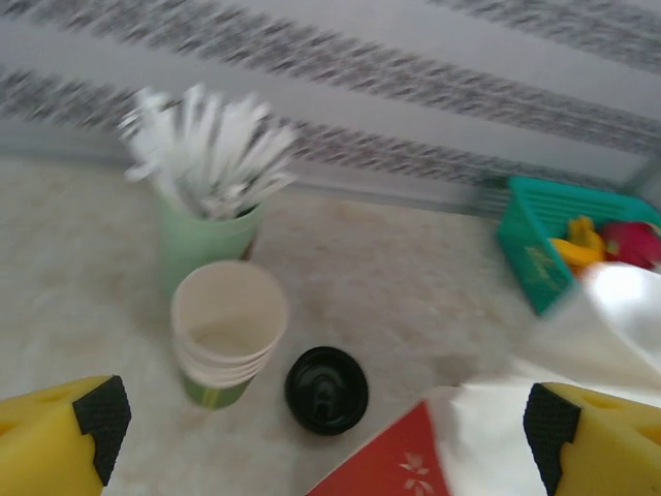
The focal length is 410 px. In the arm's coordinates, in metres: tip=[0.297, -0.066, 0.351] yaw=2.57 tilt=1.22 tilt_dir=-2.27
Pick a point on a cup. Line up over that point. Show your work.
Cup: at (230, 309)
Where the gripper would land: below the picture
Gap right in the picture ~ -0.012 m
Gap up in the picture ~ 0.177 m
Picture right, in the arm's axes = (cos(yaw), sin(yaw)) = (cos(2.57), sin(2.57)) = (-0.841, 0.541)
Picture up, in the arm's axes = (-sin(yaw), cos(yaw)) = (-0.541, -0.841)
Move = gap right * picture right + gap up * picture up = -0.012 * (-0.841, 0.541) + 0.177 * (-0.541, -0.841) = (-0.086, -0.155) m
New position = tip + move = (0.297, -0.066) + (-0.086, -0.155) = (0.211, -0.221) m
Distance to move = sqrt((-0.086)**2 + (-0.155)**2) = 0.177 m
Already lined up (within 0.02 m)? 0.177 >= 0.02, so no
